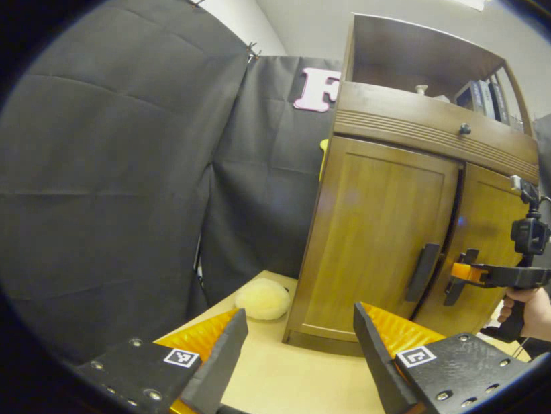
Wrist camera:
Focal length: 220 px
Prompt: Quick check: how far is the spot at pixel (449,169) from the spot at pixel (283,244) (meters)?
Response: 0.87m

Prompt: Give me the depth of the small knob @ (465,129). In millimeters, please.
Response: 308mm

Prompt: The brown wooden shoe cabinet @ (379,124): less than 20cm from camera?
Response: nope

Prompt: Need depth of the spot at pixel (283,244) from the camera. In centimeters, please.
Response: 109cm

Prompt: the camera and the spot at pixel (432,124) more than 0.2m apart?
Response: yep

